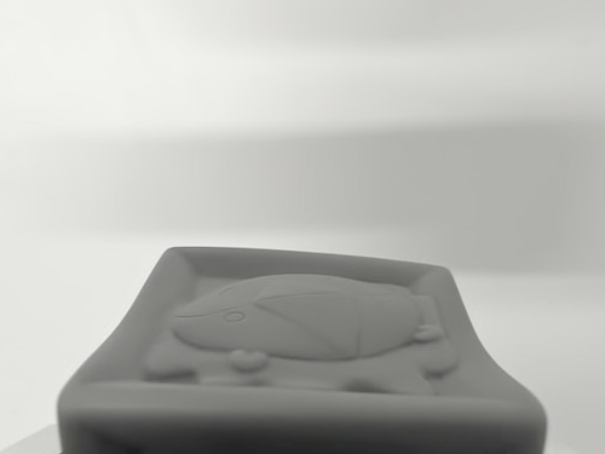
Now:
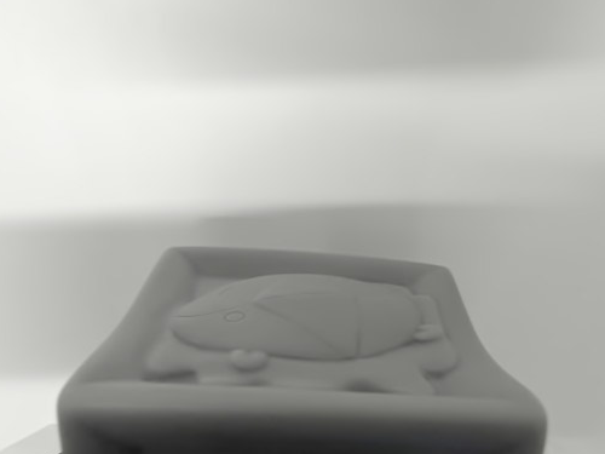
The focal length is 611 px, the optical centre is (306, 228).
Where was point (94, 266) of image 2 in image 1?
[138, 198]
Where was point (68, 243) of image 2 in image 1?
[124, 184]
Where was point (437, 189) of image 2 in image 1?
[327, 159]
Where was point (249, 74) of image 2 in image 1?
[226, 94]
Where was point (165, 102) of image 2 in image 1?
[181, 108]
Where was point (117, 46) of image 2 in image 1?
[157, 78]
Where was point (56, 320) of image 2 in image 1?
[115, 228]
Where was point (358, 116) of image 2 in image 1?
[284, 119]
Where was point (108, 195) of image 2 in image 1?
[148, 158]
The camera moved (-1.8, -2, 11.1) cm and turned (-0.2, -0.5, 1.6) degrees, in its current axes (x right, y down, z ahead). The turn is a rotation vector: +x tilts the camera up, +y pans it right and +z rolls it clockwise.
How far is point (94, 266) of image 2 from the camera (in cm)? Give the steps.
In image 1: (138, 198)
Lens distortion: small
Corrected for the turn = (138, 198) rotated by (0.2, 0.5, -1.6) degrees = (143, 201)
Parallax in y = 201 - 266 = -65 px
Pixels from centre = 201 - 228 = -27 px
Depth = (focal length * move down - pixels from centre * move ahead) / parallax = (611 * (-2) - (-27) * 11.1) / (-65) = (-1222 - (-299.7)) / (-65) = -922.3 / (-65) = 14.2 cm
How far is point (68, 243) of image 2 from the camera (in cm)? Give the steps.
In image 1: (124, 184)
Lens distortion: small
Corrected for the turn = (124, 184) rotated by (0.2, 0.5, -1.6) degrees = (129, 187)
Parallax in x = 129 - 68 = 61 px
Pixels from centre = 129 - 306 = -177 px
Depth = (focal length * move right - pixels from centre * move ahead) / parallax = (611 * (-1.8) - (-177) * 11.1) / 61 = (-1099.8 - (-1964.7)) / 61 = 864.9 / 61 = 14.2 cm
